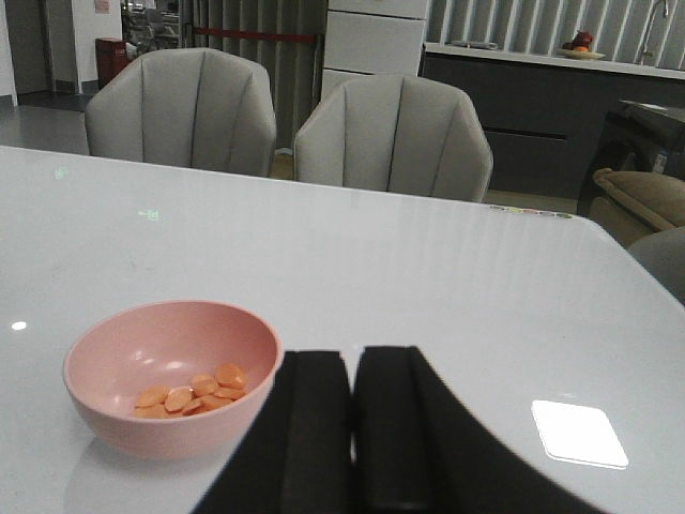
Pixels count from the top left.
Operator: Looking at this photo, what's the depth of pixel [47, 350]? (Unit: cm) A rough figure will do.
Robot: 43 cm
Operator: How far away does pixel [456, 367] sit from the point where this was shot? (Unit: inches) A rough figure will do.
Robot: 18 in
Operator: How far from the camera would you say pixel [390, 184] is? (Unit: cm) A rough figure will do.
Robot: 135 cm
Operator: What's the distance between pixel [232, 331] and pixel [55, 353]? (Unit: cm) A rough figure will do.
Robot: 15 cm
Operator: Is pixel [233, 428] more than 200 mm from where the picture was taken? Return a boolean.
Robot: true
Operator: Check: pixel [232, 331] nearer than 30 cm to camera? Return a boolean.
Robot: false
